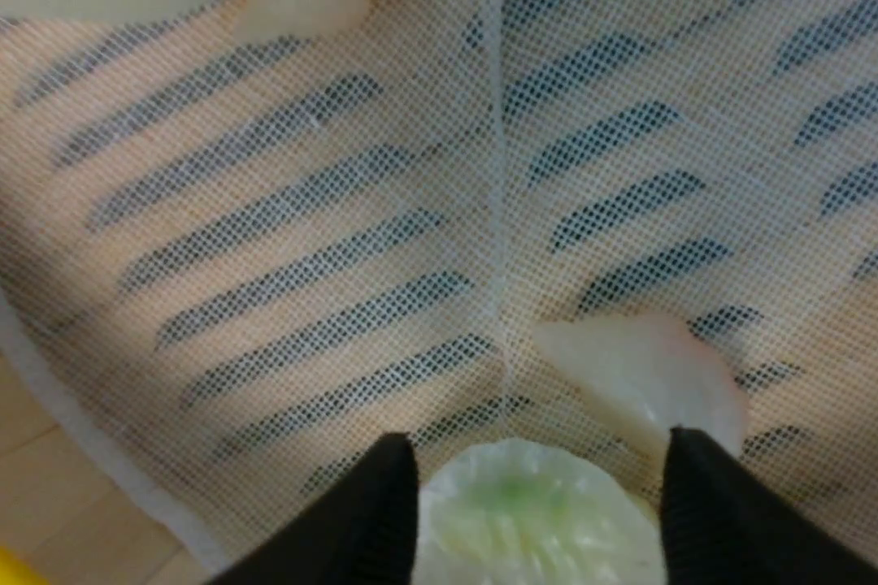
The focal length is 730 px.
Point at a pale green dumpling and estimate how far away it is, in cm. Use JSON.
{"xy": [533, 519], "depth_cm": 13.6}
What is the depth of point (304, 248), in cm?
13.5
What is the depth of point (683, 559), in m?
0.106
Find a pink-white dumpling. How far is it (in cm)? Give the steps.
Position in the image: (642, 382)
Edges: (604, 423), (692, 335)
Apparent span = √((692 − 604)² + (423 − 335)²) = 124 px
True span ≈ 2.3 cm
Distance from the camera = focal length × true span ÷ apparent span = 730 × 2.3 ÷ 124 = 13.5 cm
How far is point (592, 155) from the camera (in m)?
0.129
